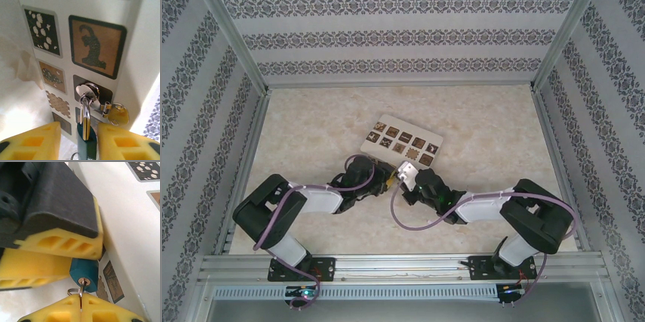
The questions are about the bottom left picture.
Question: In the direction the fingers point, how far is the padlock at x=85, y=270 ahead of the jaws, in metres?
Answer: 0.014 m.

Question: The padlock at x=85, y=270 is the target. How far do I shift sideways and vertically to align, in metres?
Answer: Right by 0.003 m, up by 0.013 m.

